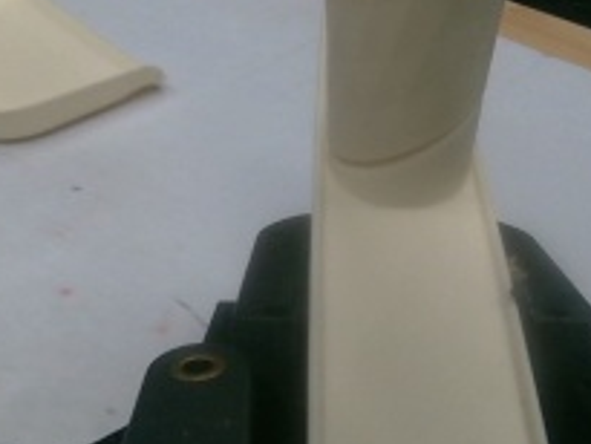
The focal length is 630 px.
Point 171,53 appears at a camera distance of 38.9 cm.
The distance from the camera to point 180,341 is 23.2 cm.
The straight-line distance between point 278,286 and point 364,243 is 1.4 cm.
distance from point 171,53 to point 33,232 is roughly 15.9 cm
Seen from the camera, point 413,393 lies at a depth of 7.4 cm.
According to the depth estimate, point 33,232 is 27.6 cm from the camera.
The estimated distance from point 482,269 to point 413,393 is 2.2 cm.
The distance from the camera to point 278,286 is 8.8 cm.
